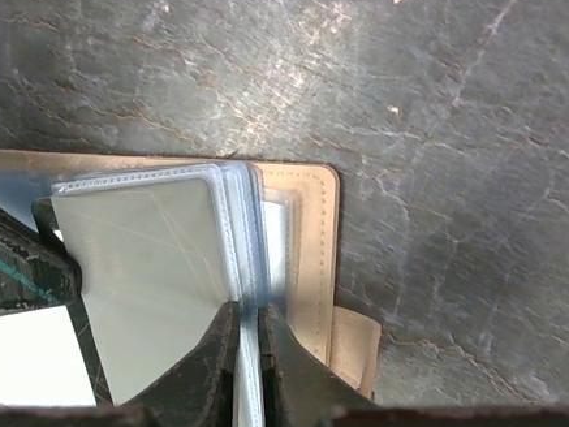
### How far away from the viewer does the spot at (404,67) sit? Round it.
roughly 13cm

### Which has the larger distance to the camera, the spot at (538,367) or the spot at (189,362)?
the spot at (538,367)

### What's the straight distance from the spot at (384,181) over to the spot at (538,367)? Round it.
roughly 6cm

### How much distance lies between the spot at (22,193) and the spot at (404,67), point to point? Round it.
roughly 13cm

